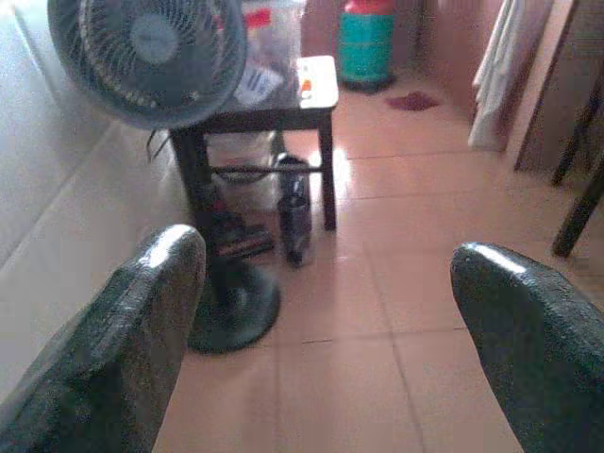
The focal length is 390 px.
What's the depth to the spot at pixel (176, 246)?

I'd say 8.5 centimetres.

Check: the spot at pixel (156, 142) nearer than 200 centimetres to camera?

yes

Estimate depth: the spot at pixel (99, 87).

Estimated at 51.4 centimetres.

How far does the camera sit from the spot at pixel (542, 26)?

Close to 121.9 centimetres.

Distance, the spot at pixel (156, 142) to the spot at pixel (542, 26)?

I'd say 123.4 centimetres.

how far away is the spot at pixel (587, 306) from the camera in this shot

It's roughly 6.5 centimetres from the lens.

